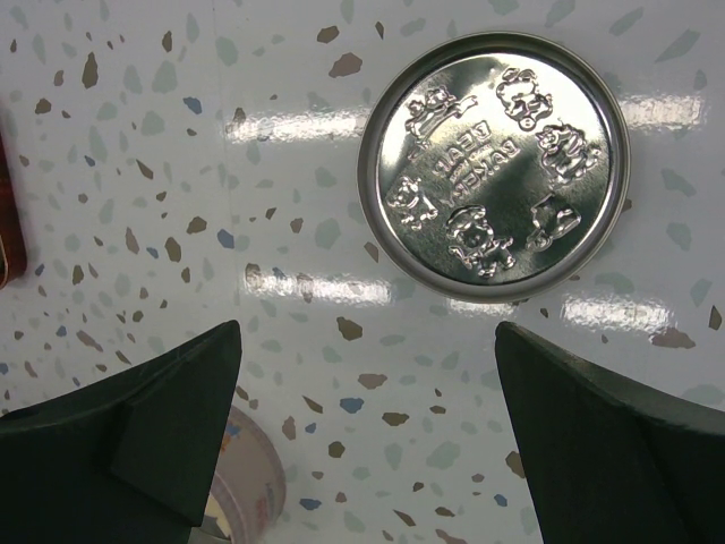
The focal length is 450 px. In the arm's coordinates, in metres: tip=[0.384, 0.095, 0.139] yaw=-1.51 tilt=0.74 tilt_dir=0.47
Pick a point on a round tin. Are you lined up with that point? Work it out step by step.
Round tin: pixel (494, 159)
Where the gripper would land if it went straight down: (440, 268)
Gap right in the picture ≈ 0.028 m
Gap up in the picture ≈ 0.061 m
Picture right, in the arm's axes = (cos(yaw), sin(yaw)) = (cos(-1.51), sin(-1.51)) = (0.061, -0.998)
Picture up, in the arm's axes = (-sin(yaw), cos(yaw)) = (0.998, 0.061)
Move = gap right × picture right + gap up × picture up = 0.028 × (0.061, -0.998) + 0.061 × (0.998, 0.061) = (0.063, -0.024) m
Target = tip + move = (0.384, 0.095) + (0.063, -0.024) = (0.447, 0.071) m
Length of the move = √(0.063² + (-0.024)²) = 0.067 m
Lined up (within 0.02 m)? 0.067 ≥ 0.02, so no
